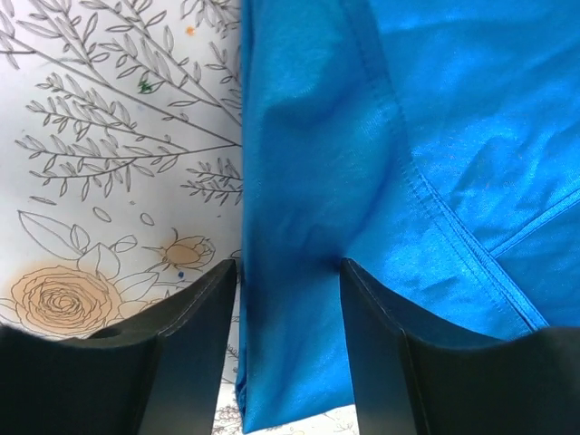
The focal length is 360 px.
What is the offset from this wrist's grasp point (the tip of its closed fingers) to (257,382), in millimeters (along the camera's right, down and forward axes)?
(-14, 56, 17)

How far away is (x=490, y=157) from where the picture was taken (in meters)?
0.144

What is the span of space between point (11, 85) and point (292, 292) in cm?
11.7

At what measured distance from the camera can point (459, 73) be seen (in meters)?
0.121

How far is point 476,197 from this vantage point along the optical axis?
6.03 inches

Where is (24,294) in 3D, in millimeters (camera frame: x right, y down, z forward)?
(-106, 29, 141)

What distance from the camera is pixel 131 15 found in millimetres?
99

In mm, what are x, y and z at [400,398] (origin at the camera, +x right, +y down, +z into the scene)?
(21, 34, 67)

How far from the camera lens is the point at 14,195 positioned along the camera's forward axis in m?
0.120

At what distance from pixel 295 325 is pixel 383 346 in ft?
0.276

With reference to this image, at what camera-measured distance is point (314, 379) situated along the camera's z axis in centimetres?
17.9

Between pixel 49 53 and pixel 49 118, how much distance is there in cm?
1.9

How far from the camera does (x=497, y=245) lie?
16.9 cm

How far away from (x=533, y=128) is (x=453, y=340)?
11.6 centimetres

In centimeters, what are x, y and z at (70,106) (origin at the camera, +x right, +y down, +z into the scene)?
(-6.8, -3.5, 10.8)

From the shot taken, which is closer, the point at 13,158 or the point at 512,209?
the point at 13,158

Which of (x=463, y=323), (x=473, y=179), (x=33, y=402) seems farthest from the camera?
(x=463, y=323)

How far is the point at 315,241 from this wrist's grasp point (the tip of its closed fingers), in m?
0.018

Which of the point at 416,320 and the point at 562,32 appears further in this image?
the point at 562,32

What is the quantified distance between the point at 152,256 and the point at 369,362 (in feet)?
0.307

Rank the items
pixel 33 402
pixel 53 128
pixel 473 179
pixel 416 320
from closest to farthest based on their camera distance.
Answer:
pixel 33 402 → pixel 416 320 → pixel 53 128 → pixel 473 179

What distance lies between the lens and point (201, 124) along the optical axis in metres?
0.119

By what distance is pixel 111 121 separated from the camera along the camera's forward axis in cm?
11.3

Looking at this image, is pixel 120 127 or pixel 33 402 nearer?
pixel 33 402

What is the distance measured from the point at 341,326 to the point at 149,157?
0.113 m

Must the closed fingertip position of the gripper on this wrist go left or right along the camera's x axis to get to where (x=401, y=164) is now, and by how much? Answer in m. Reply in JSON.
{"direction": "right", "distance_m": 0.045}

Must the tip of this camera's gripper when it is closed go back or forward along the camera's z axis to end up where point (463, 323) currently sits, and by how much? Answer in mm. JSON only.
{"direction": "forward", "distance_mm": 34}
